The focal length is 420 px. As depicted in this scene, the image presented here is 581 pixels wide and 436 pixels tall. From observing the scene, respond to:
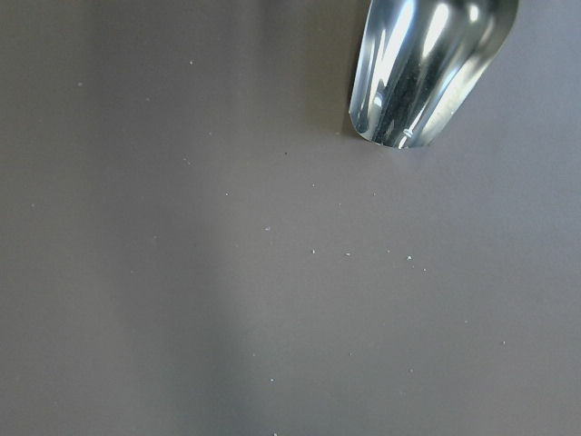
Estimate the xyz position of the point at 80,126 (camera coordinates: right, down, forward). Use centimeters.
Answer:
(-15.9, -6.8, 31.6)

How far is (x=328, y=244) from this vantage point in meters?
0.346

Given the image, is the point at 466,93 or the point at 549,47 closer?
the point at 466,93

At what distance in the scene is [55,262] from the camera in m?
0.336

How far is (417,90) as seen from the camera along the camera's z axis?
0.991ft

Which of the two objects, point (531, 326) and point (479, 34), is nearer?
point (479, 34)

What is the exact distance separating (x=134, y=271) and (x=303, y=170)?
6.28 inches

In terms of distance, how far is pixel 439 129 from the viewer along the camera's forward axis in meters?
0.307

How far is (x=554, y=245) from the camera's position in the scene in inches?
14.07

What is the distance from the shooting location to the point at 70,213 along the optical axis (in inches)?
12.94

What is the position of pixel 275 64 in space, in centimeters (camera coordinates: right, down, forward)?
(-1.2, -11.4, 31.4)

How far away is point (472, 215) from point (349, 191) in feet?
0.348

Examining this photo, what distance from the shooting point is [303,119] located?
12.74 inches

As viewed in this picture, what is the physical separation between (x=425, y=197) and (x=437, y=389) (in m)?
0.177

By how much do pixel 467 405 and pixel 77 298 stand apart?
0.356 metres

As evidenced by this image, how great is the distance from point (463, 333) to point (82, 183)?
13.46 inches

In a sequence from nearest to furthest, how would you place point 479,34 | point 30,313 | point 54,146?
point 479,34, point 54,146, point 30,313

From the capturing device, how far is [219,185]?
33.1cm

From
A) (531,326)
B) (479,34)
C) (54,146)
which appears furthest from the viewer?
(531,326)

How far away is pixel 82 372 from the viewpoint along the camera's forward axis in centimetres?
35.7

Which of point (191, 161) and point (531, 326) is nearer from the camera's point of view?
point (191, 161)

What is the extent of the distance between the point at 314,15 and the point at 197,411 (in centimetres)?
34.1

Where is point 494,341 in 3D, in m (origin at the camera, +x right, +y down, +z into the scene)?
(0.180, 0.112, 0.373)
